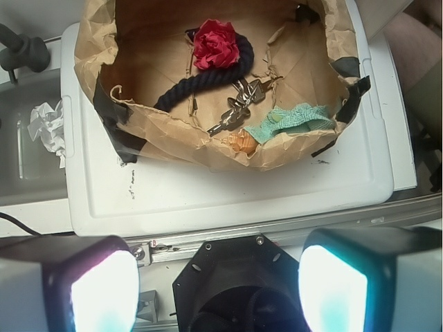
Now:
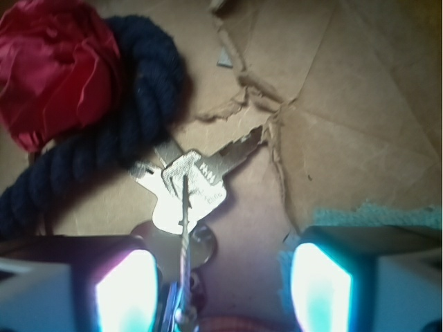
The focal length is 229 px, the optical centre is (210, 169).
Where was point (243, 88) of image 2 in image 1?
[269, 70]
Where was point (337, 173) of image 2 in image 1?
[288, 102]
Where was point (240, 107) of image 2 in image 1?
[266, 75]
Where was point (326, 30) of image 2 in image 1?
[299, 59]
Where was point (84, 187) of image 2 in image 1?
[208, 87]
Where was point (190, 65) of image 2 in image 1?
[254, 57]
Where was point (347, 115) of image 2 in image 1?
[296, 87]
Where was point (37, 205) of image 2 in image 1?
[200, 86]
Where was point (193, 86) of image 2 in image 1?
[253, 64]
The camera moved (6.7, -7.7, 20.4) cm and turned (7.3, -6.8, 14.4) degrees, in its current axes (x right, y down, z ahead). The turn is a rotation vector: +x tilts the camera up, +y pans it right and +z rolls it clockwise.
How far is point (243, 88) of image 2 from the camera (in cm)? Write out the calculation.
Same point in image 1: (269, 70)
Lens distortion: small
Without the rotation = (269, 70) rotated by (-7.3, 6.8, -14.4) degrees = (272, 86)
Shift in x = 272 - 243 = 29 px
Pixels from centre = 272 - 210 = 62 px
Depth = (focal length * move right - pixels from centre * move ahead) / shift = (229 * 6.7 - 62 * 20.4) / 29 = (1534.3 - 1264.8) / 29 = 269.5 / 29 = 9.3 cm
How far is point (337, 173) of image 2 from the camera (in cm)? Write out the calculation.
Same point in image 1: (288, 102)
Lens distortion: small
Without the rotation = (288, 102) rotated by (-7.3, 6.8, -14.4) degrees = (300, 110)
Shift in y = 110 - 173 = -63 px
Pixels from centre = 110 - 169 = -59 px
Depth = (focal length * move down - pixels from centre * move ahead) / shift = (229 * (-7.7) - (-59) * 20.4) / (-63) = (-1763.3 - (-1203.6)) / (-63) = -559.7 / (-63) = 8.9 cm
